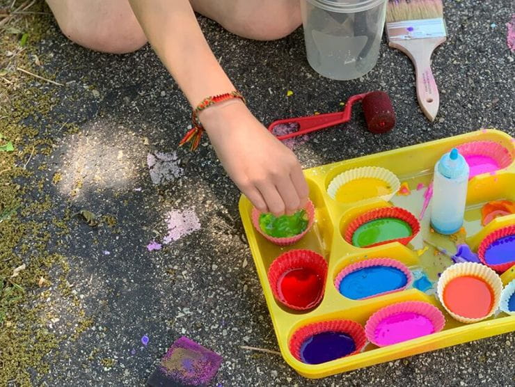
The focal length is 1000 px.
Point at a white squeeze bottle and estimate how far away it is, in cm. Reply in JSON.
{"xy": [449, 193], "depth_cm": 99.4}
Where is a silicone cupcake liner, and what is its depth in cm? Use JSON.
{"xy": [376, 263], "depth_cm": 102.0}
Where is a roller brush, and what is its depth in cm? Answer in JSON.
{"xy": [371, 113], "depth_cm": 112.4}
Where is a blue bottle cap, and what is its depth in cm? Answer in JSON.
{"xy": [453, 165], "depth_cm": 96.0}
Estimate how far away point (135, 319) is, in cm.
104.4
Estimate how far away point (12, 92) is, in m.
1.219
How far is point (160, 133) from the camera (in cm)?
117.2
